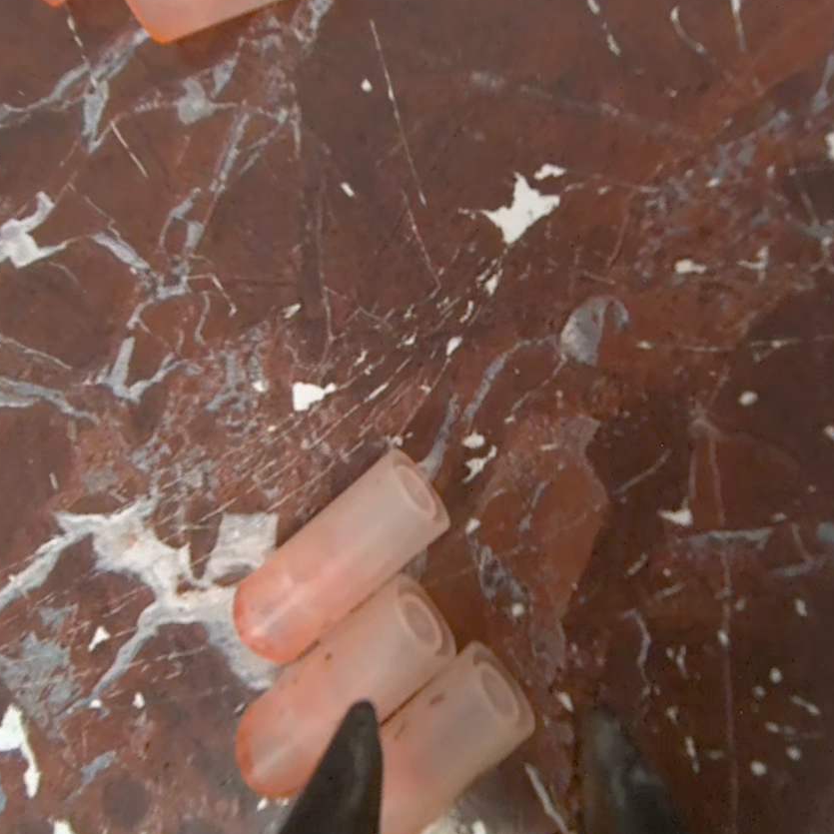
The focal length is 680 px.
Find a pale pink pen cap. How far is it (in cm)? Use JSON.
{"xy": [466, 721], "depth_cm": 10.2}
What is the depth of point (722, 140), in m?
0.11
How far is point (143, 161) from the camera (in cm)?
13.6
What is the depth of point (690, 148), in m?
0.11
